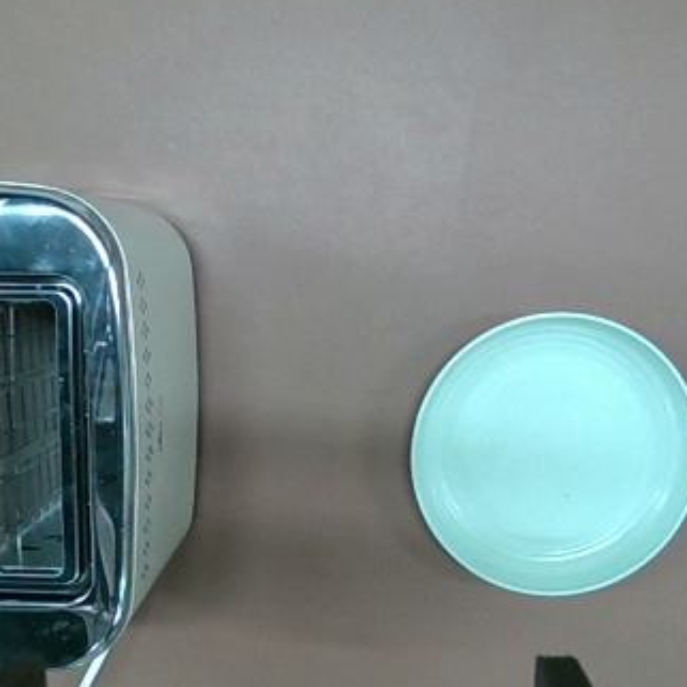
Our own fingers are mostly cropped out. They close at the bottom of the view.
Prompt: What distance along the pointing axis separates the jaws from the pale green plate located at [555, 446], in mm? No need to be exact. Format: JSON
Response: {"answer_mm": 418}

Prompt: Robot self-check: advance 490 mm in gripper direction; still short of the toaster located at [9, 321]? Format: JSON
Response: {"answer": false}

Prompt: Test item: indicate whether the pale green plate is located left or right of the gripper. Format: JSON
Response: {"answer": "right"}

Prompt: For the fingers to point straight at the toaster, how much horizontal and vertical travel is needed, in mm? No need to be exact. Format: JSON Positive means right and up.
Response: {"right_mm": -164, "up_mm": 60}

